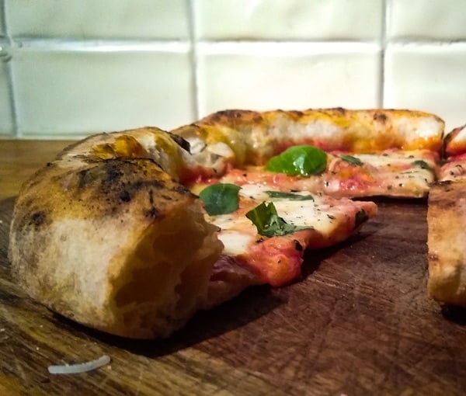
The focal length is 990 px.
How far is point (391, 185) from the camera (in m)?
0.56
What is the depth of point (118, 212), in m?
0.41
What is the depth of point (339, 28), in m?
0.67
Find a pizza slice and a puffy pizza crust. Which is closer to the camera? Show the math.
Pizza slice: at (320, 151), depth ≈ 58.8 cm
Puffy pizza crust: at (113, 244), depth ≈ 40.0 cm
Compare the depths: 40.0 < 58.8
Answer: puffy pizza crust
